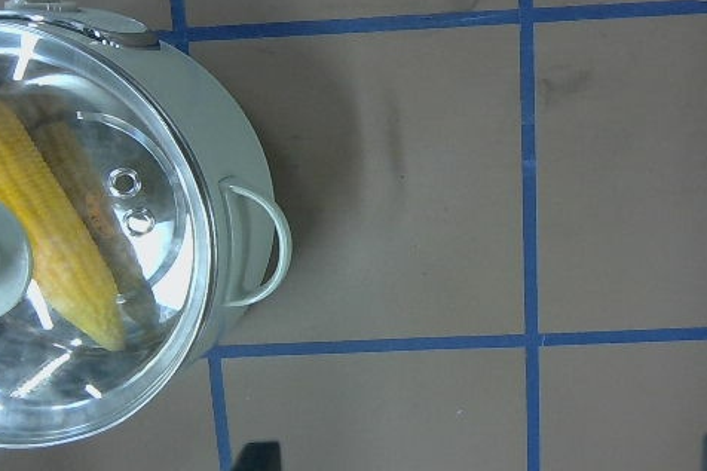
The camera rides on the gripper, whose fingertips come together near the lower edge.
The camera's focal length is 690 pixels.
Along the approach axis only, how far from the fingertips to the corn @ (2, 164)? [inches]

Approx. 10.1 inches

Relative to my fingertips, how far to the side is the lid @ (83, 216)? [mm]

Left 233 millimetres

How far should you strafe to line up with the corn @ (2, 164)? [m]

Left 0.273 metres

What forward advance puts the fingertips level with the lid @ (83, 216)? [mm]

Approx. 273 millimetres

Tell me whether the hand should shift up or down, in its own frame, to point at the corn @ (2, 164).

Up

